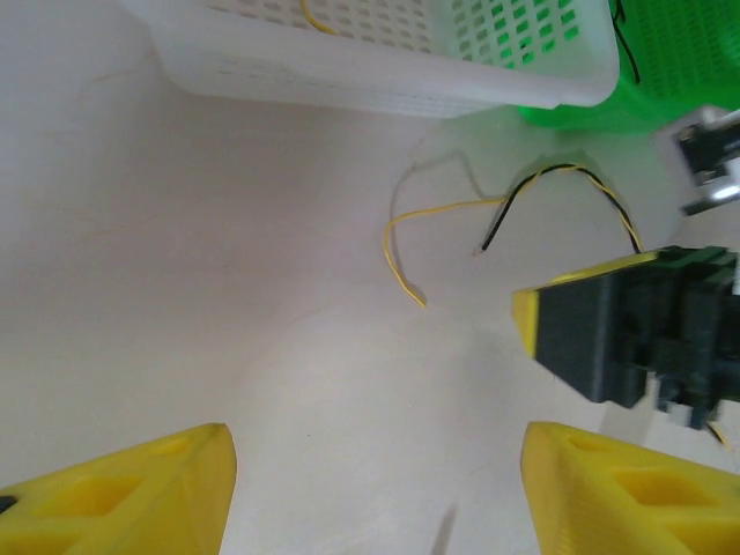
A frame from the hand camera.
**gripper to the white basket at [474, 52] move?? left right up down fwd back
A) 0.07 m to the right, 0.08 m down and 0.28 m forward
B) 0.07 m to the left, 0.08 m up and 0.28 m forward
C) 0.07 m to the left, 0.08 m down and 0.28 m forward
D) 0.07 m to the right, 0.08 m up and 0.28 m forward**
D

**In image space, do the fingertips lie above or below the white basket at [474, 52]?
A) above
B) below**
B

